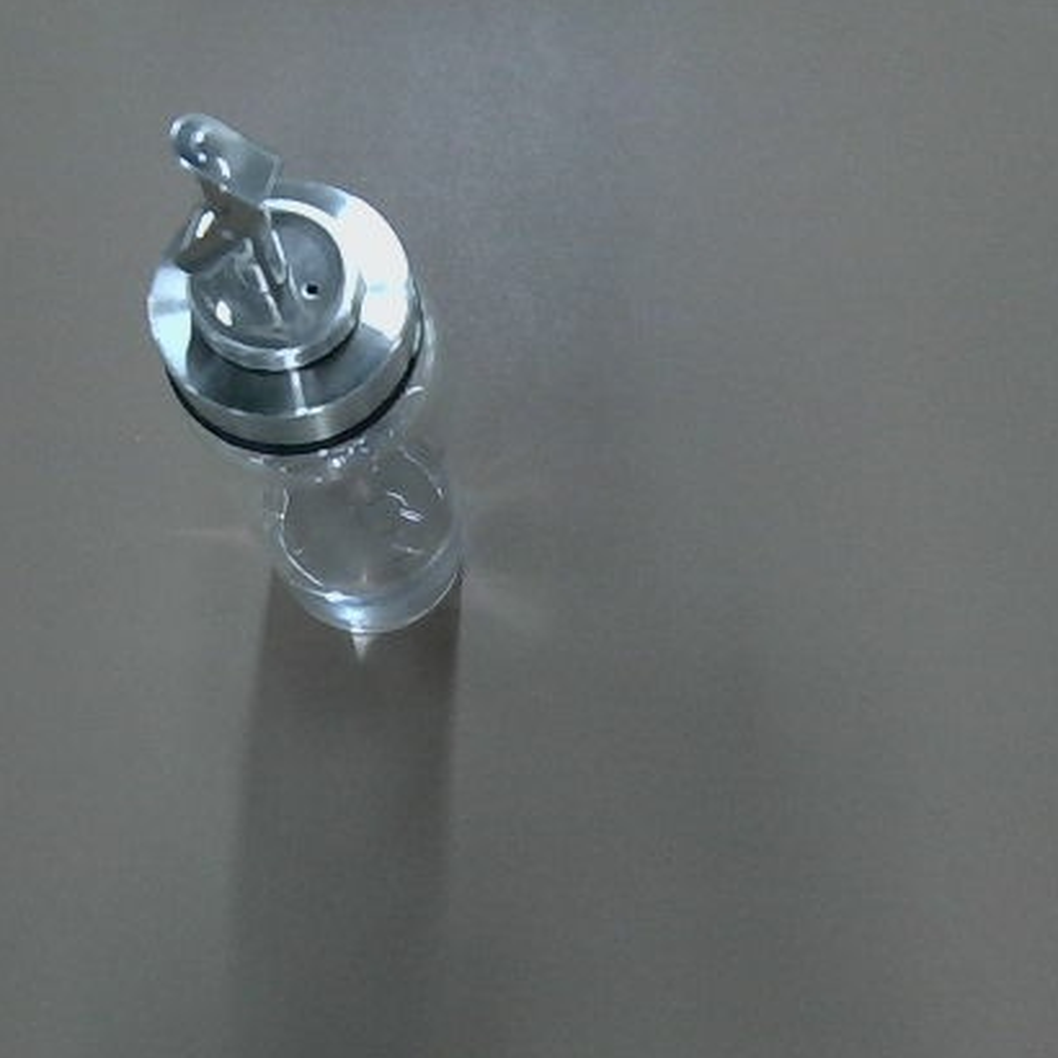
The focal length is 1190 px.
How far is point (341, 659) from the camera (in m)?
0.375
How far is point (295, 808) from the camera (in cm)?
36.2
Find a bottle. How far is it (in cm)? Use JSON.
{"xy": [290, 321], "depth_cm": 22.0}
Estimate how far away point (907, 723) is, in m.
0.361
